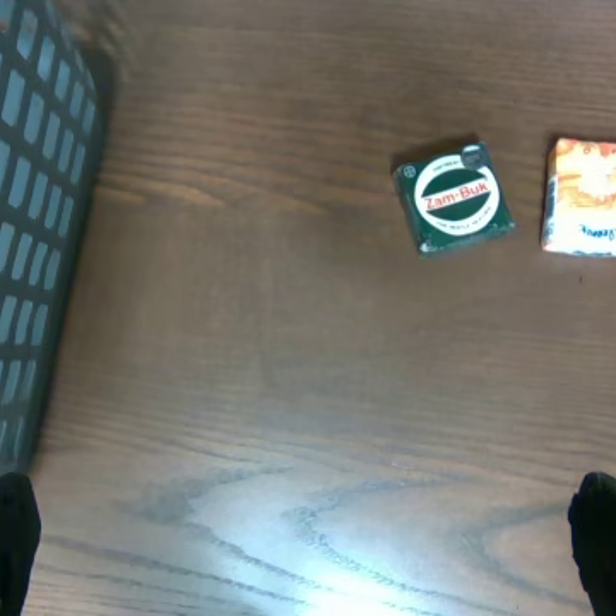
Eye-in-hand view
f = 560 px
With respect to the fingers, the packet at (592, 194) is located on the right.
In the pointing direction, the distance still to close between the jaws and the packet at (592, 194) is 291 mm.
